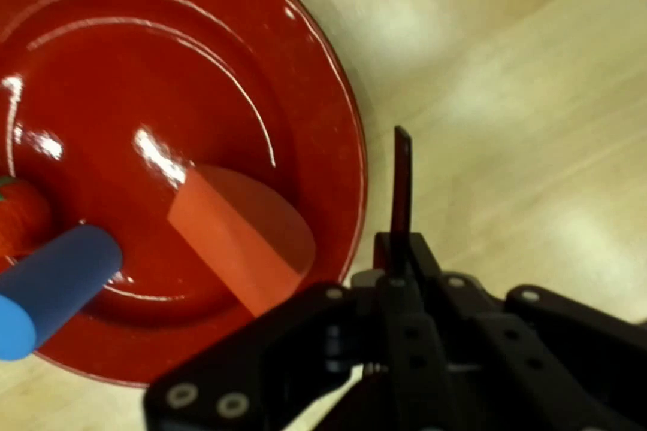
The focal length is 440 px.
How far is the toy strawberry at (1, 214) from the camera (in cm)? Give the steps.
Real size ≈ 4.4 cm
Endpoints: (1, 177), (1, 255)
Apparent size = 255 − 177 = 78 px
Depth = focal length × real size / apparent size = 440 × 4.4 / 78 = 24.8 cm
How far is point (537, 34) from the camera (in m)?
0.214
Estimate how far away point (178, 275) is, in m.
0.272
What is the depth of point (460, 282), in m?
0.127
